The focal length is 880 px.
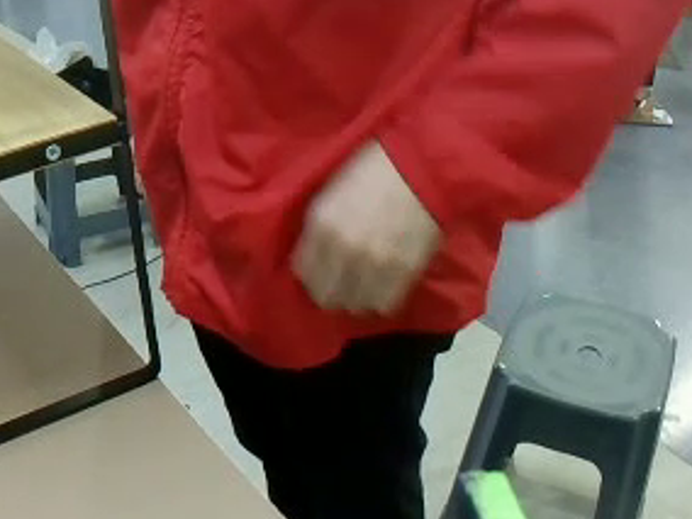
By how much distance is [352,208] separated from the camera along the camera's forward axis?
0.517 meters

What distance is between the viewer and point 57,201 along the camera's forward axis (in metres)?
2.127

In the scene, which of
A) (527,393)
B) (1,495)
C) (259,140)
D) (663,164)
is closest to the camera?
(1,495)

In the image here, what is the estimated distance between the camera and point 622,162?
106.85 inches

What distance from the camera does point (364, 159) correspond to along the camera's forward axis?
52.4 cm

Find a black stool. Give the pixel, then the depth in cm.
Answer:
(588, 366), 123.6 cm

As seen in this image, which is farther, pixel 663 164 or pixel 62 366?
pixel 663 164

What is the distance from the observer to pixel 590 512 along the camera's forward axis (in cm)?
144.0

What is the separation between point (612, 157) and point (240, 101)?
7.812ft

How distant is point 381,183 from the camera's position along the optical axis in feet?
1.672

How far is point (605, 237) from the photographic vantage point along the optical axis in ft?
7.580

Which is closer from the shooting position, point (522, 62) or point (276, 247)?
point (522, 62)

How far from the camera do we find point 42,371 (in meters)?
0.497

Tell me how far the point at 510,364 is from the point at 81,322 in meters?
0.815

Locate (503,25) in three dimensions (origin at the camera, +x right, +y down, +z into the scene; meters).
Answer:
(0.089, -0.127, 0.469)

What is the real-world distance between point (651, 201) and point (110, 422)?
2.294 metres

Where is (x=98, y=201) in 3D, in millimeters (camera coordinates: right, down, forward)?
(-678, -162, 2342)

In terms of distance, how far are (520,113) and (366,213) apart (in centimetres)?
10.8
